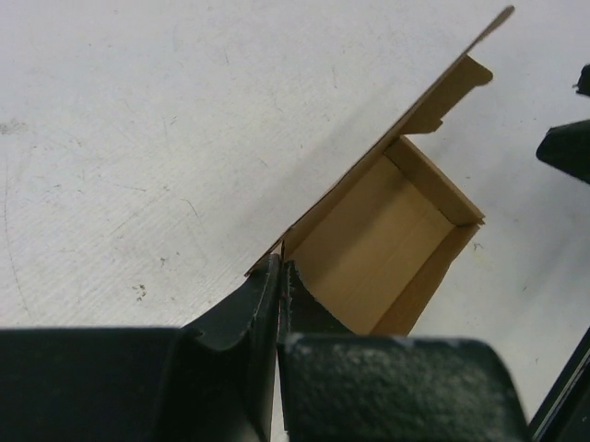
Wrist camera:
The surface at (576, 427) has a depth from the camera of 25.8 cm.
Looking through the camera, the surface at (442, 335) is about 26.8 cm away.
Measured point to point, the surface at (223, 261) and the surface at (576, 427) are 28.1 cm apart.
